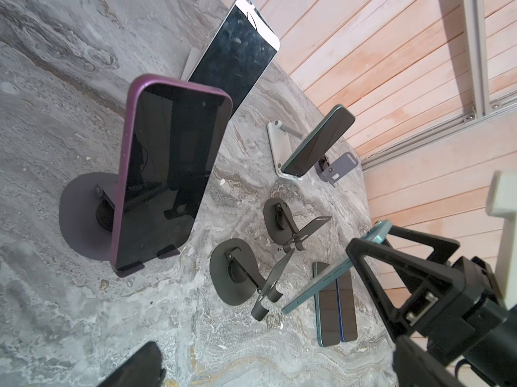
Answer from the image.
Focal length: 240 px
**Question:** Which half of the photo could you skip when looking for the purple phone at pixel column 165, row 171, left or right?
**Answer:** right

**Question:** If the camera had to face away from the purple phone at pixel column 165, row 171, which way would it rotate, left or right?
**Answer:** right

